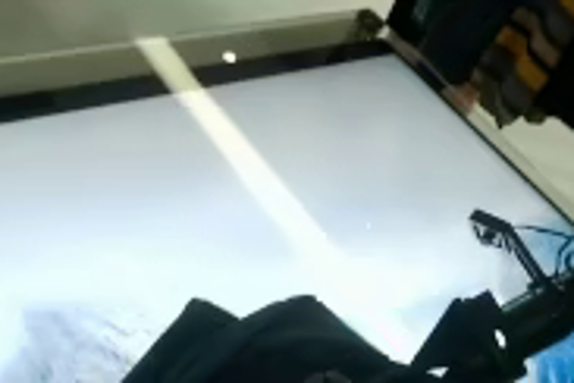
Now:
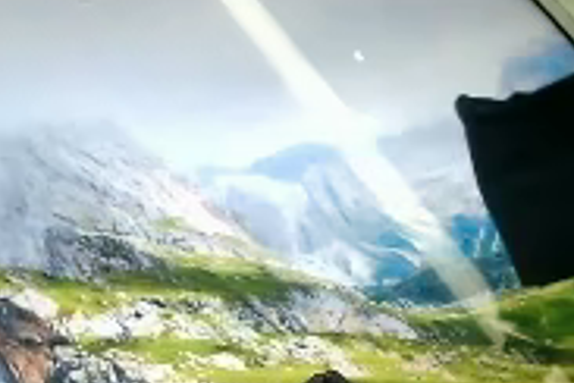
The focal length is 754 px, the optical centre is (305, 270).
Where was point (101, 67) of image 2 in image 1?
[129, 244]
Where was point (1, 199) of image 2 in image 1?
[28, 367]
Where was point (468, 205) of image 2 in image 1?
hidden
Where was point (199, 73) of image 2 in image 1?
[219, 248]
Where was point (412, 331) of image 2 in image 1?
out of view
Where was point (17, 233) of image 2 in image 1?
out of view
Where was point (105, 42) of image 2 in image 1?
[133, 221]
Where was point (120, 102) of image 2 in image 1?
[145, 275]
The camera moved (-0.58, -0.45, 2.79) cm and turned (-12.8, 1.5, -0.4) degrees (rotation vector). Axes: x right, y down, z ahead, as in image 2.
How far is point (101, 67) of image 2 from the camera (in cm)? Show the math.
Same point in image 1: (129, 244)
Lens distortion: small
Corrected for the turn = (129, 244) rotated by (12.8, -1.5, 0.4) degrees = (102, 69)
Shift in y = 69 - 67 = 2 px, too small to triangulate
Depth ~ 83.5 cm
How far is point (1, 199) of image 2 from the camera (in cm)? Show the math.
Same point in image 1: (28, 367)
Lens distortion: small
Corrected for the turn = (28, 367) rotated by (12.8, -1.5, 0.4) degrees = (6, 196)
Shift in x = 6 - 1 = 5 px, too small to triangulate
Depth ~ 72.1 cm
